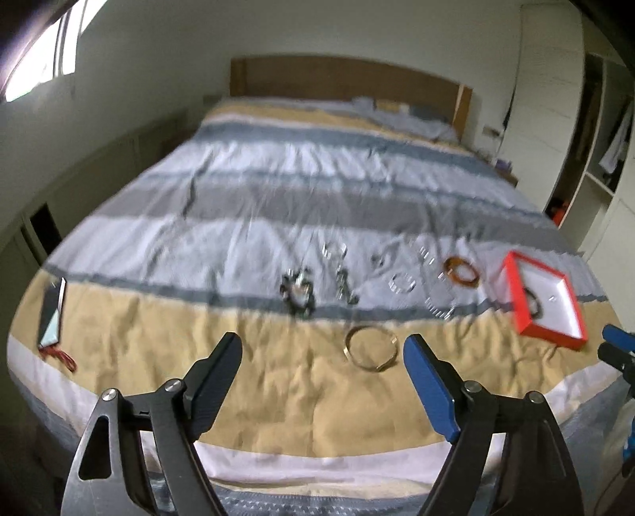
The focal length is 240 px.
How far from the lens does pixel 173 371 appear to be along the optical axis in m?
0.236

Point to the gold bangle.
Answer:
(371,353)

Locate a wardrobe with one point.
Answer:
(595, 131)

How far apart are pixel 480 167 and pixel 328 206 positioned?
1045 mm

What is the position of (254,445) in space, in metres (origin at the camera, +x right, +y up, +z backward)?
(-0.068, -0.176, -0.193)

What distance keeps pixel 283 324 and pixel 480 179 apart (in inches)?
41.42

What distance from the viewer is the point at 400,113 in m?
1.382

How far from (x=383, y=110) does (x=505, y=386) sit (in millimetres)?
1720

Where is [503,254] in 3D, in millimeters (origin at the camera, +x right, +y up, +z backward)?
(427, 37, -463)

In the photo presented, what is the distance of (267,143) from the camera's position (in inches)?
34.08

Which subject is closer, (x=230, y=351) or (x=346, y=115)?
(x=230, y=351)

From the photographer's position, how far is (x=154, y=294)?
12.01 inches

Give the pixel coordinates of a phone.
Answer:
(53,313)

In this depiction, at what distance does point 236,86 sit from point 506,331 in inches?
80.28

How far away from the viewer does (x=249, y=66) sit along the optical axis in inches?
49.95

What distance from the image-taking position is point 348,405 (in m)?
0.232

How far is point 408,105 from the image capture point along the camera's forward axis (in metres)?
1.419

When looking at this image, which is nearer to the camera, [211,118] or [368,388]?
[368,388]

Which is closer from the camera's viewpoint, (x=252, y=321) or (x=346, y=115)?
(x=252, y=321)

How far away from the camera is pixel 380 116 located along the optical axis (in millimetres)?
1326
